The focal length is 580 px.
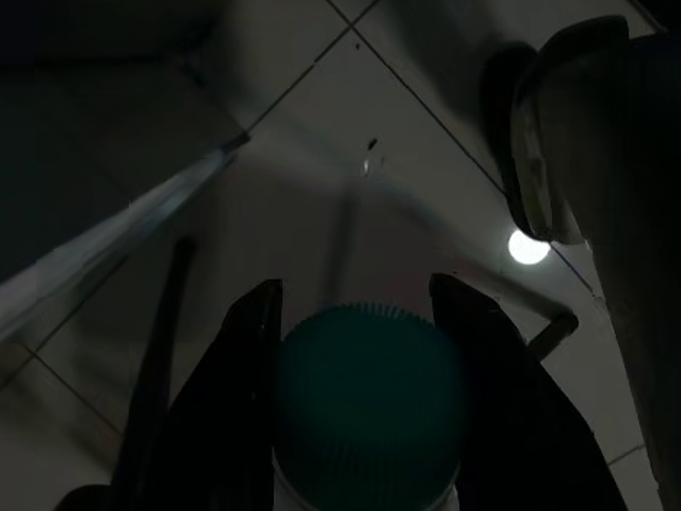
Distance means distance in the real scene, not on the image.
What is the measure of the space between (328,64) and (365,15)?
0.204 feet

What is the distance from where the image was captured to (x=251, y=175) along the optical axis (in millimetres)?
642

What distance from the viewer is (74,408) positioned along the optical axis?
75.0 centimetres

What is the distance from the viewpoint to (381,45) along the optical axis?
59.0 cm

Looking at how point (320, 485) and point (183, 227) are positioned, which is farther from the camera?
point (183, 227)

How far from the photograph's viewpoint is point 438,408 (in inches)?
3.05

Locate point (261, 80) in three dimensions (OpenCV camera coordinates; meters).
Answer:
(-0.085, -0.188, 0.609)

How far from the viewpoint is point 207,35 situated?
59.9 cm

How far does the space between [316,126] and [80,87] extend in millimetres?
277

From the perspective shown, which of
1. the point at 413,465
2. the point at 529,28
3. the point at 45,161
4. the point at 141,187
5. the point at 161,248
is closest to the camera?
the point at 413,465

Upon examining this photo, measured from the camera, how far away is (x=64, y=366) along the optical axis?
73.2 centimetres

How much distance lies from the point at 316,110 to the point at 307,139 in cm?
3.3

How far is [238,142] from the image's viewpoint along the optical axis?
60.4 cm

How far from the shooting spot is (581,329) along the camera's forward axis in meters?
0.67

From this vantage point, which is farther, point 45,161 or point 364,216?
point 364,216

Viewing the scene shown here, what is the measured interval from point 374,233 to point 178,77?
268mm

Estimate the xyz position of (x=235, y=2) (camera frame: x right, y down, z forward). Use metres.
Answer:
(-0.109, -0.263, 0.585)

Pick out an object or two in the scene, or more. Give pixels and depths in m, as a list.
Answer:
- tiled floor (415,97): 0.605 m
